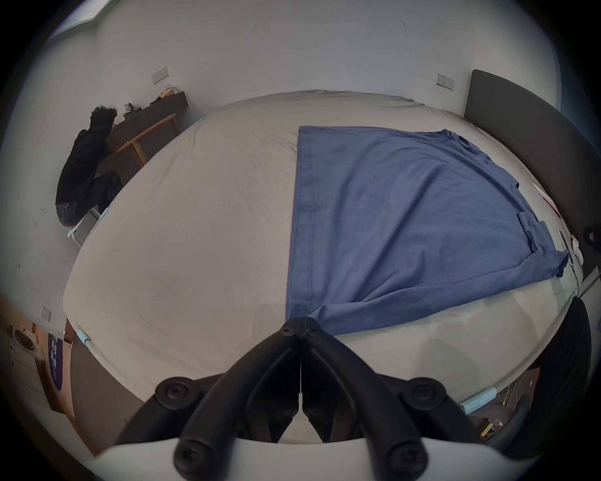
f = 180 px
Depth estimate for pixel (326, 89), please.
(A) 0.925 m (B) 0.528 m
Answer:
A
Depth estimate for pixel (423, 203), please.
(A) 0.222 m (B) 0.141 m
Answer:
A
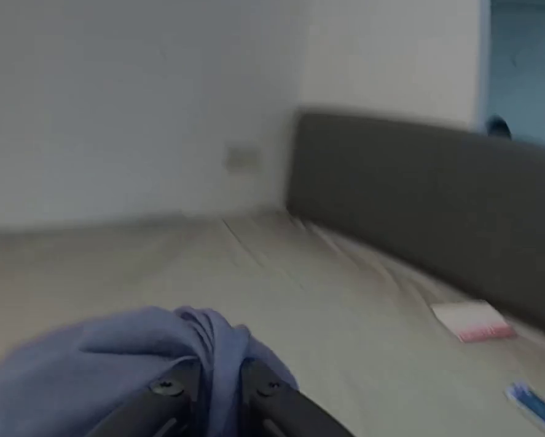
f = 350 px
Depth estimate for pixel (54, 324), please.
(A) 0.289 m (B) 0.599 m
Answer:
B
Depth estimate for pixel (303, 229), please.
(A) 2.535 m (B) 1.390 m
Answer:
B
